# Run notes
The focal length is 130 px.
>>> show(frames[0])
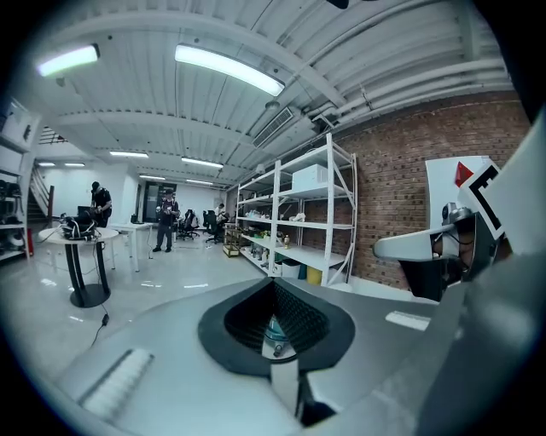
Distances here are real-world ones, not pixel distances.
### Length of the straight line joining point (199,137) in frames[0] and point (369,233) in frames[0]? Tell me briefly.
Around 12.5 ft.

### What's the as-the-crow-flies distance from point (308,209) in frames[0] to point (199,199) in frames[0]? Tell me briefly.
16.6 ft or so.

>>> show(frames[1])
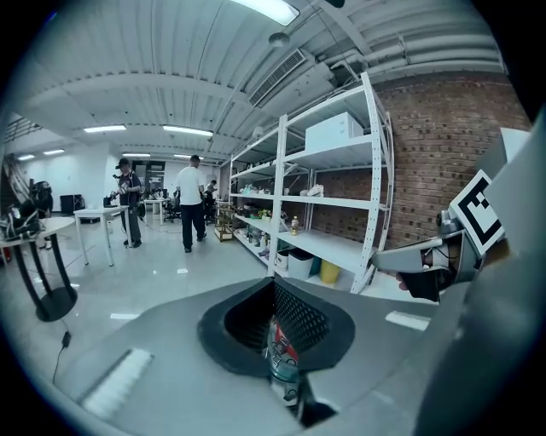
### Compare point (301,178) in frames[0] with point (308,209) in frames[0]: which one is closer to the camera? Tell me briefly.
The nearer one is point (301,178) in frames[0].

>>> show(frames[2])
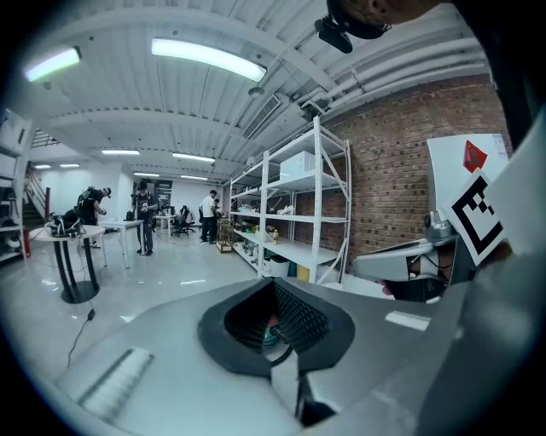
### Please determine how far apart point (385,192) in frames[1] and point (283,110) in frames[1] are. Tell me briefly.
I'd say 6.7 ft.

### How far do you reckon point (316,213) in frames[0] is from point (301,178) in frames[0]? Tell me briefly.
I'd say 2.5 ft.

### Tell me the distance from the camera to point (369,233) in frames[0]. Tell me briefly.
4.5 ft.

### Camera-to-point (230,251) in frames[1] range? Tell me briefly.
Estimated at 7.0 ft.

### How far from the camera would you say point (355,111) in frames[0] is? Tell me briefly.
Point (355,111) in frames[0] sits about 4.1 ft away.

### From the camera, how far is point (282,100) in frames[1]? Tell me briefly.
5.3 ft or so.

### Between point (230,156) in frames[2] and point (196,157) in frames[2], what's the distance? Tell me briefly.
approx 4.0 ft

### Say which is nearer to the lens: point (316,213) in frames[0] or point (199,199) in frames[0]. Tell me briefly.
It's point (316,213) in frames[0].

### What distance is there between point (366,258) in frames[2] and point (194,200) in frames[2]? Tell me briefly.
roughly 21.0 ft

